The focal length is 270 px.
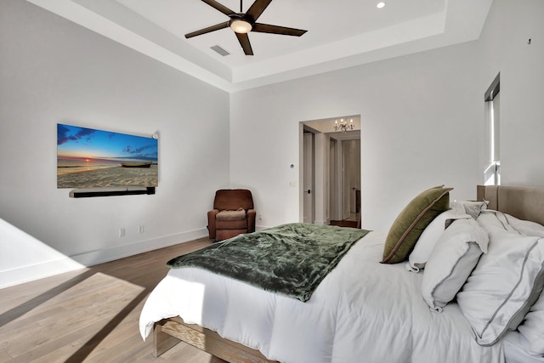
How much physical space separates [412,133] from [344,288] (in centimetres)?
355

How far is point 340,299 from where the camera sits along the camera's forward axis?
1.25 meters

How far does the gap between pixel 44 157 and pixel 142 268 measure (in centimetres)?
171

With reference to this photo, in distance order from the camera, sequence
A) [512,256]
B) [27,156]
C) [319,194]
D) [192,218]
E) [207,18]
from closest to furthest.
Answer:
[512,256] < [27,156] < [207,18] < [192,218] < [319,194]

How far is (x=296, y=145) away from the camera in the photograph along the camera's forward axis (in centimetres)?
510

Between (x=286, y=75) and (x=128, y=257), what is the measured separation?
390 centimetres

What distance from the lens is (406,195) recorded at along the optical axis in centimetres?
416

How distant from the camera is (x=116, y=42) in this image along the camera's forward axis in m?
3.83

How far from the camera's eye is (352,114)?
459 centimetres

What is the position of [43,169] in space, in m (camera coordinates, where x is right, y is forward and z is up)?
(-2.63, 3.15, 0.14)

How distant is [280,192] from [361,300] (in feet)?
13.4

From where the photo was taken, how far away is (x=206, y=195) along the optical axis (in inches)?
209

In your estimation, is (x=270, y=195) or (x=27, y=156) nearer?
(x=27, y=156)

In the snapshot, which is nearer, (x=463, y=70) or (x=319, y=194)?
(x=463, y=70)

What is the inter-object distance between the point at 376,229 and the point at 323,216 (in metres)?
1.96

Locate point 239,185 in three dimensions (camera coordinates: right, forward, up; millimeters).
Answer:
(-691, 5777, -90)

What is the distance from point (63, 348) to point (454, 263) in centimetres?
238

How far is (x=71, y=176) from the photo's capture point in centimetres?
337

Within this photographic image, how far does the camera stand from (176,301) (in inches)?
64.4

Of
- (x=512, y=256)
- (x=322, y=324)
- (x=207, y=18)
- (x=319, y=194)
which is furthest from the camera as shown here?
(x=319, y=194)

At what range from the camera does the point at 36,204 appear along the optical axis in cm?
309

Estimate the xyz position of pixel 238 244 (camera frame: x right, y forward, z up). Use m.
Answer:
(-0.25, 2.07, -0.48)

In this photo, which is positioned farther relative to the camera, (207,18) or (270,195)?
(270,195)
